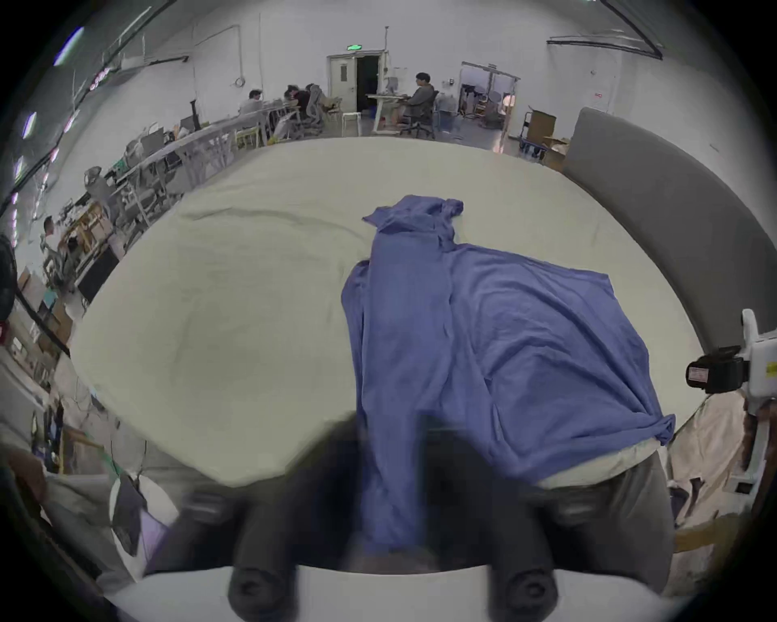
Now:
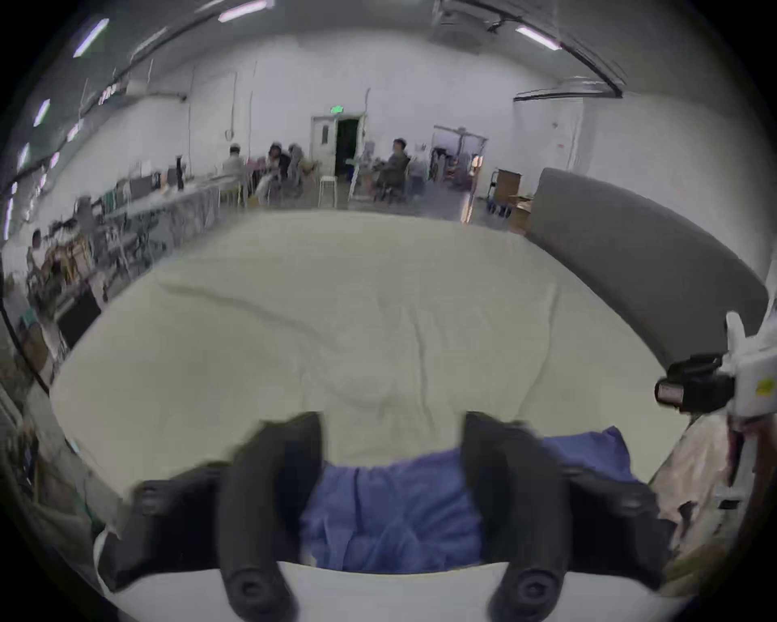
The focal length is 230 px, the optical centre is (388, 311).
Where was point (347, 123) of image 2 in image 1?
[367, 60]
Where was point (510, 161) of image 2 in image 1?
[544, 103]
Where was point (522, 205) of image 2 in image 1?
[557, 148]
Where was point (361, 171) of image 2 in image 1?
[385, 106]
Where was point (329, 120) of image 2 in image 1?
[346, 58]
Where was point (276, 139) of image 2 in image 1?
[291, 82]
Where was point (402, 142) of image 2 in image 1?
[426, 77]
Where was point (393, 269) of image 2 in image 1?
[432, 182]
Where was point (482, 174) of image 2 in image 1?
[515, 114]
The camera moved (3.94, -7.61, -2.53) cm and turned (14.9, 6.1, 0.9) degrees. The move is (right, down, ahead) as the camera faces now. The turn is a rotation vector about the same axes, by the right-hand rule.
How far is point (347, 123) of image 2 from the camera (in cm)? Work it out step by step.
Same point in image 1: (367, 60)
Lens distortion: too large to triangulate
Estimated depth ~ 500.5 cm
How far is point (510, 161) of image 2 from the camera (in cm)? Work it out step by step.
Same point in image 1: (544, 103)
Lens distortion: too large to triangulate
Estimated depth ~ 568.6 cm
